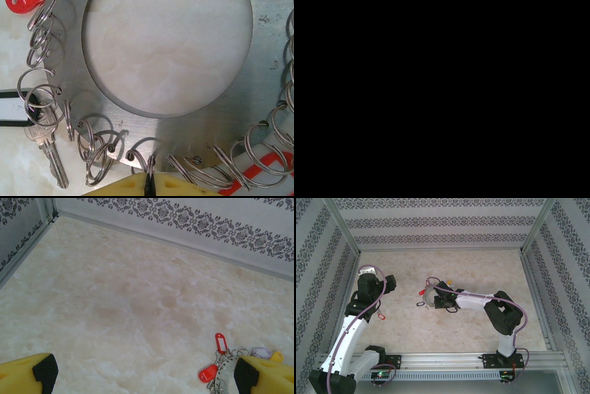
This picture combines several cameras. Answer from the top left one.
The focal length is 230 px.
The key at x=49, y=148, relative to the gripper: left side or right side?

Left.

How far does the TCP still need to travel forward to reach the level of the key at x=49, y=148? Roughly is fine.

Around 4 cm.

